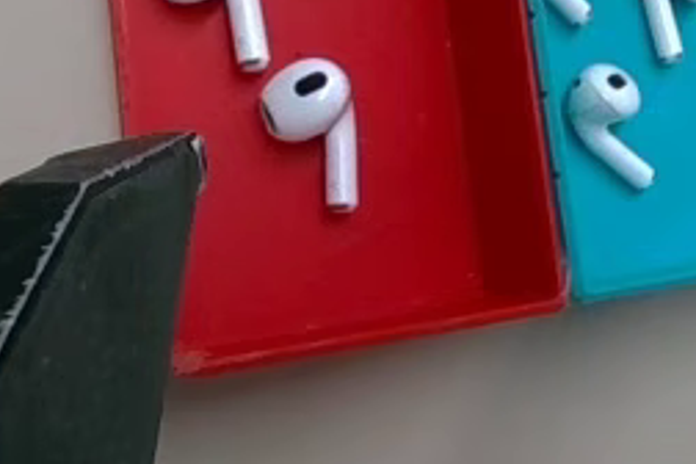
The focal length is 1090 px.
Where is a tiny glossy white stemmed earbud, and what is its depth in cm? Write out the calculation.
Pixel: (307, 98)
Endpoints: (280, 140), (354, 132)
Size in the image = √((354 − 280)² + (140 − 132)²) = 74 px
Actual size ≈ 1.5 cm
Depth = focal length × actual size / size in the image = 1090 × 1.5 / 74 = 22.1 cm
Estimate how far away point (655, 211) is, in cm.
25.2
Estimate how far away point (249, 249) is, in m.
0.209
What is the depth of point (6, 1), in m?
0.201
